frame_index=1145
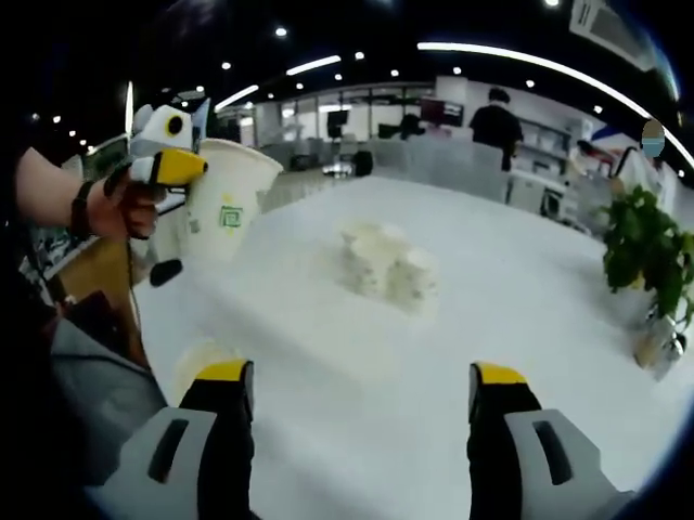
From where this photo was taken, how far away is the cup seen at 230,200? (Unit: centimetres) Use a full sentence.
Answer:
From where the picture was taken, the cup seen at 230,200 is about 13.3 cm away.
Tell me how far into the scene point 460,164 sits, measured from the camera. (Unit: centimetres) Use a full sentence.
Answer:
From the viewpoint of this photo, point 460,164 is 95.4 cm away.
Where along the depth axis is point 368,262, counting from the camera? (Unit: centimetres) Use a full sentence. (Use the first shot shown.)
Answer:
Point 368,262 is at a depth of 33.3 cm.
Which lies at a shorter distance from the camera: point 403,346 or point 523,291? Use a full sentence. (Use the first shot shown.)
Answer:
For point 403,346 versus point 523,291, closer to the camera is point 403,346.
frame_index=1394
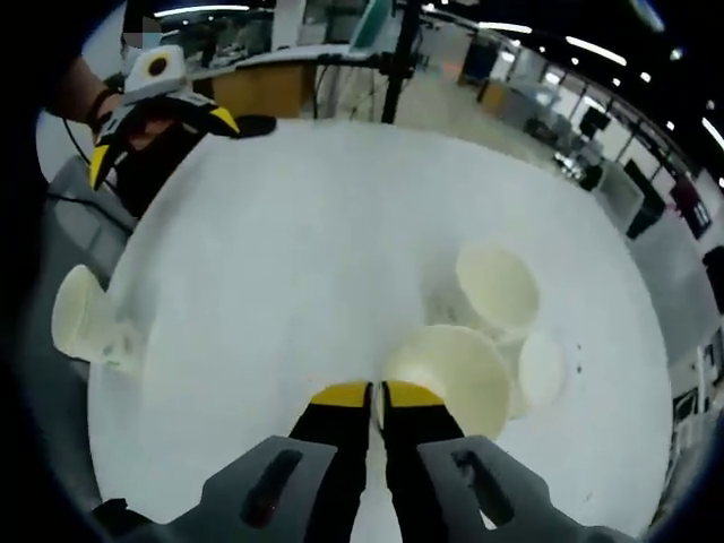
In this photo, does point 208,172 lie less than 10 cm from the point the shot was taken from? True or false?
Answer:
False.
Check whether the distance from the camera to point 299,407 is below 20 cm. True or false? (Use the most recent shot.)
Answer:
True.
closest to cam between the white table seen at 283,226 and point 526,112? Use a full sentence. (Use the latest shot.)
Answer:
Between the white table seen at 283,226 and point 526,112, the one closer to the camera is the white table seen at 283,226.
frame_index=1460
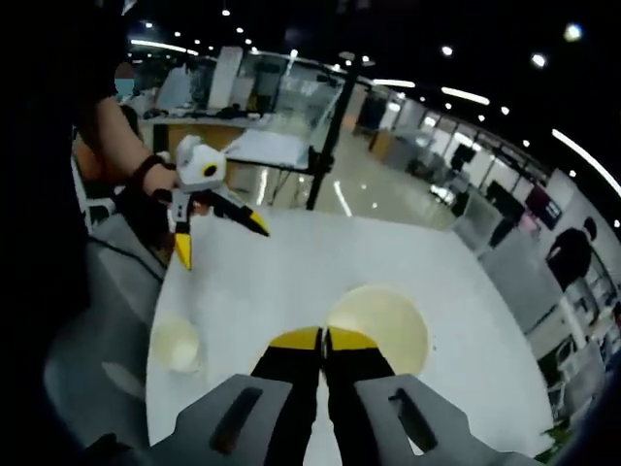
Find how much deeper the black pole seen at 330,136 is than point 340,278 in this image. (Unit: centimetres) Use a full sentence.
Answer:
The depth gap between point 340,278 and the farther black pole seen at 330,136 is 16.3 cm.
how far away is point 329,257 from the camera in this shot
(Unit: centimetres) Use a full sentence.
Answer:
From where the picture was taken, point 329,257 is about 53.1 cm away.
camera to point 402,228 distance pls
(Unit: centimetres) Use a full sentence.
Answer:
Along the camera's viewing axis, point 402,228 is 78.3 cm out.
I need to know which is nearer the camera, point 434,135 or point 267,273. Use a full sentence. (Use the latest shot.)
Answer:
Depth-wise, of point 434,135 and point 267,273, the nearer is point 267,273.
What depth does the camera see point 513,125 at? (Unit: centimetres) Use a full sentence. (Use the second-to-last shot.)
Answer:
The depth of point 513,125 is 336.1 cm.
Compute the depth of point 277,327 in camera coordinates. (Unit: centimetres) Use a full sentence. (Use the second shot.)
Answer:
The z-distance from the camera to point 277,327 is 18.5 cm.
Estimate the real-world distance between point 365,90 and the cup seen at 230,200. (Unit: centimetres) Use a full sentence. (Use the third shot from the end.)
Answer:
Between point 365,90 and the cup seen at 230,200, the distance is 587.0 cm.
